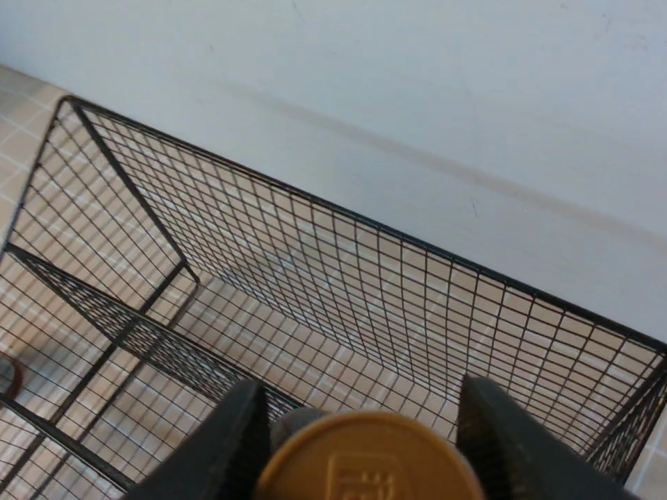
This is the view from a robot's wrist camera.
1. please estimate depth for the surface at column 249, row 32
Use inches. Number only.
18.0
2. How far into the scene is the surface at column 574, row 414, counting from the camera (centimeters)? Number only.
47.7
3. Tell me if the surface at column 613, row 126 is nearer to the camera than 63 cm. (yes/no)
Yes
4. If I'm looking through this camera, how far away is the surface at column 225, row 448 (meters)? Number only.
0.089
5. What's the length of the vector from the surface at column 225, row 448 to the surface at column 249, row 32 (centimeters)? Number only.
41.3
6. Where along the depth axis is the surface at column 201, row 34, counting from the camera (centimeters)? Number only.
49.5
